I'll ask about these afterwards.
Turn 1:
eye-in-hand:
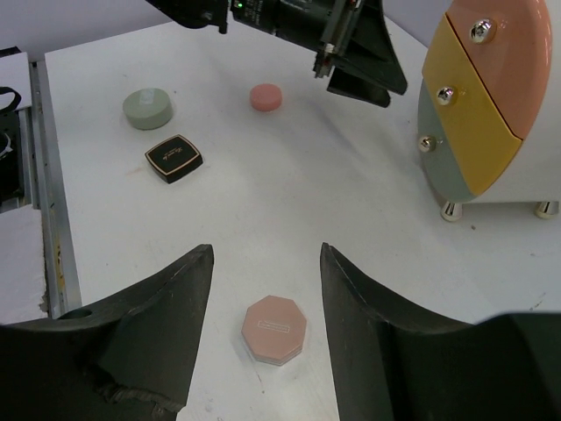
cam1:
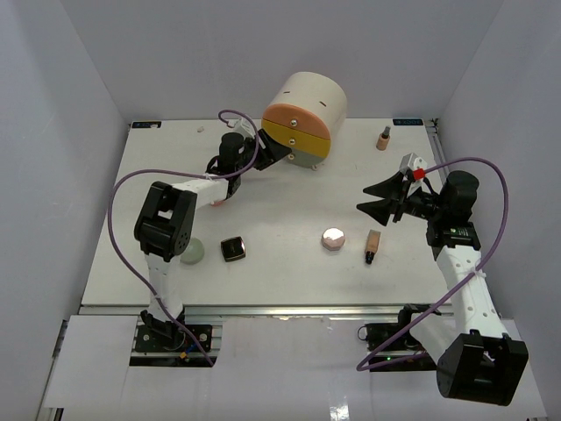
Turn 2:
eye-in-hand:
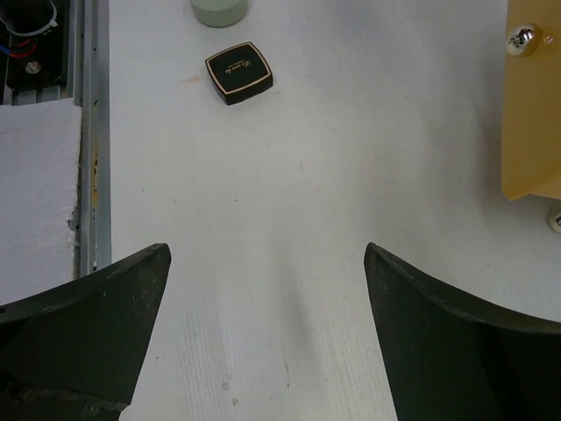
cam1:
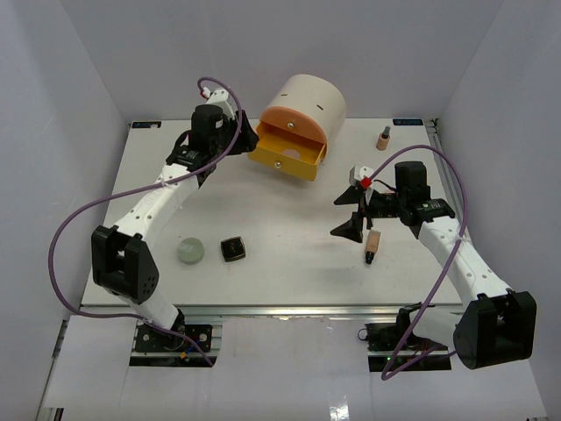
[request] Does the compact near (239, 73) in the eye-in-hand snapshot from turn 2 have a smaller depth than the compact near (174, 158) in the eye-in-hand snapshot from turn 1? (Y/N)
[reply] Y
